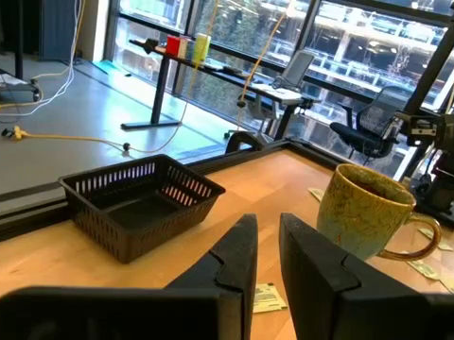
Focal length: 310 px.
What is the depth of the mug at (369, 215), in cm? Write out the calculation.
Actual span ≈ 14.4 cm
Edge pixels: (326, 193), (435, 248)
Apparent span = √((435 − 326)² + (248 − 193)²) = 122 px
Distance = focal length × actual span ÷ apparent span = 310 × 14.4 ÷ 122 = 36.6 cm
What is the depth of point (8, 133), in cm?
222.5
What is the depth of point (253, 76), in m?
2.480
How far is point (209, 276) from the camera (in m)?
0.062
